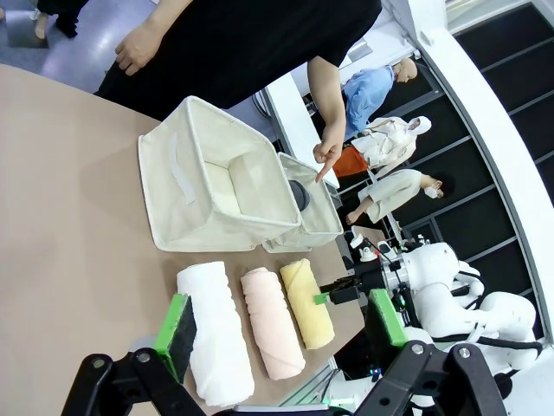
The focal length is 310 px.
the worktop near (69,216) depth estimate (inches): 13.7
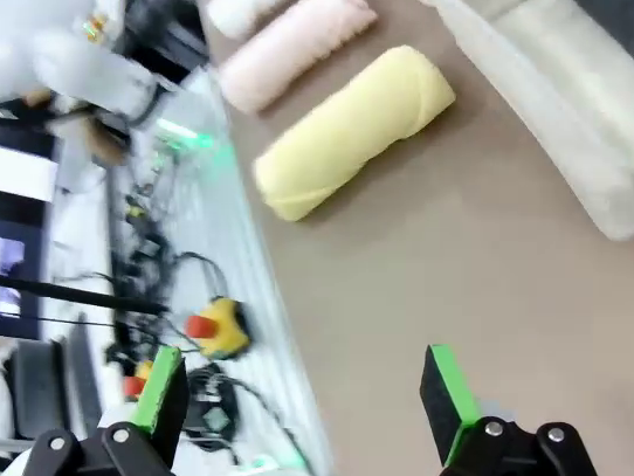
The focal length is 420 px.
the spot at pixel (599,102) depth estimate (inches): 11.9
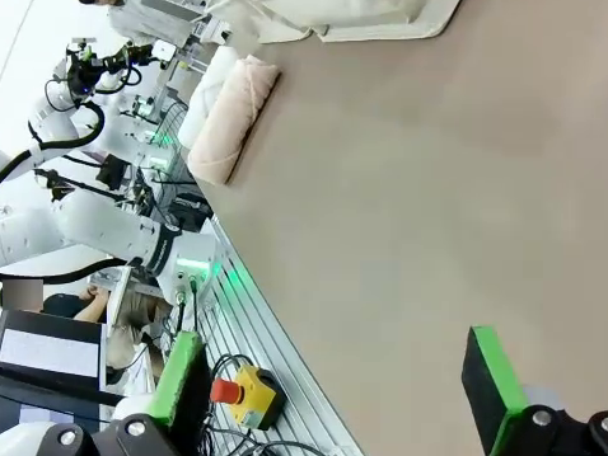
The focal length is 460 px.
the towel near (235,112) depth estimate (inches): 28.0
